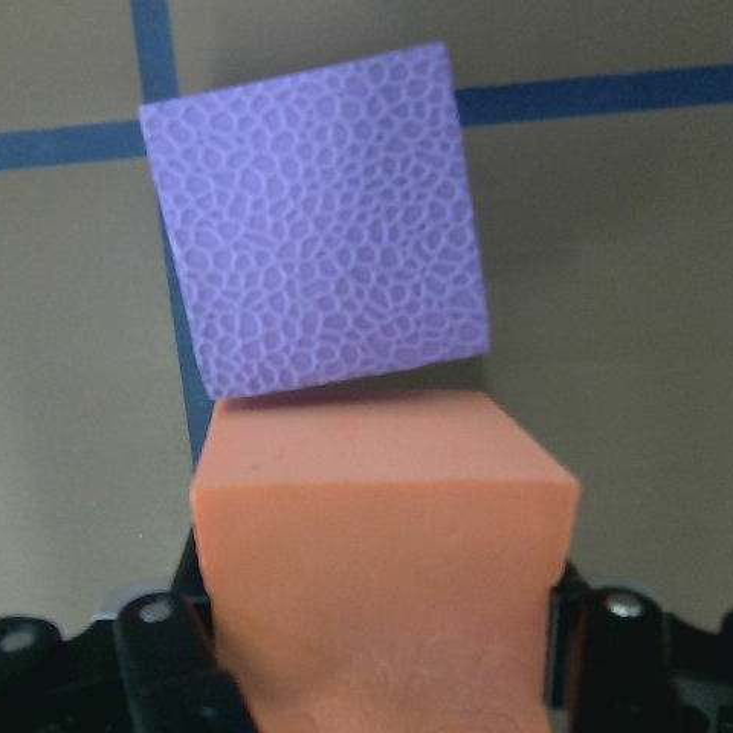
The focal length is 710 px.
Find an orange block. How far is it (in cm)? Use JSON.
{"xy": [384, 533], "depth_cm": 11.7}
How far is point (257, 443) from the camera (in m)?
0.13
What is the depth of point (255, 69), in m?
0.19
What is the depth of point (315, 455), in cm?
12.7
